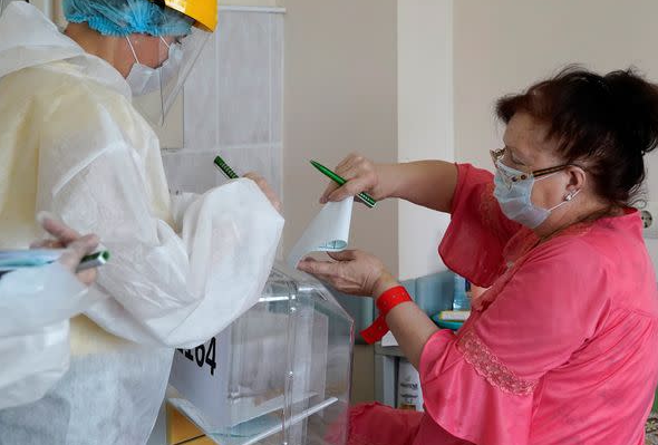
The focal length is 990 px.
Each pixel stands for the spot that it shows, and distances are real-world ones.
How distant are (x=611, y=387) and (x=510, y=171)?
410 mm

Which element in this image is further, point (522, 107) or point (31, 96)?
point (522, 107)

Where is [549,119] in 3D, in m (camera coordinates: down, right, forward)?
(-0.18, 0.38, 1.71)

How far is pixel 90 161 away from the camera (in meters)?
1.38

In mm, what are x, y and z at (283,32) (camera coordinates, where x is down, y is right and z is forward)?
(-513, -122, 2678)

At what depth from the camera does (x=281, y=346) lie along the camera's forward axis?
185 cm

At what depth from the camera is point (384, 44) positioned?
98.0 inches

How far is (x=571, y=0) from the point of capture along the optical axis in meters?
2.48

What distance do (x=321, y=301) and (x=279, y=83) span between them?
37.7 inches

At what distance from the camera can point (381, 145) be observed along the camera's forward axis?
251 cm

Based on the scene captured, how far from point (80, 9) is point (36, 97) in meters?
0.27

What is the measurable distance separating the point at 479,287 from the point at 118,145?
1031 mm

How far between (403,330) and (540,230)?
1.03 feet

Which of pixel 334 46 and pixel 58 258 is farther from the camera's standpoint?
pixel 334 46

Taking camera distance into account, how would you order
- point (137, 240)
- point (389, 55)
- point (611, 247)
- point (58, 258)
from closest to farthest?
point (58, 258)
point (137, 240)
point (611, 247)
point (389, 55)

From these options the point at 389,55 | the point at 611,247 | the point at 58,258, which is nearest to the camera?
the point at 58,258

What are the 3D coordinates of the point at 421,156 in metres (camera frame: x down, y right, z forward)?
(-0.17, 0.24, 2.57)

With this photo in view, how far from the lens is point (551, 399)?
1.64 metres

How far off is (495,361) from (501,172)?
1.14 ft

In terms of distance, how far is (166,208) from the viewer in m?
1.55

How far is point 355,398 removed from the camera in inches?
104

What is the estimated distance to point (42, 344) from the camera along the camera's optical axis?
116cm

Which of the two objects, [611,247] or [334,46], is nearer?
[611,247]
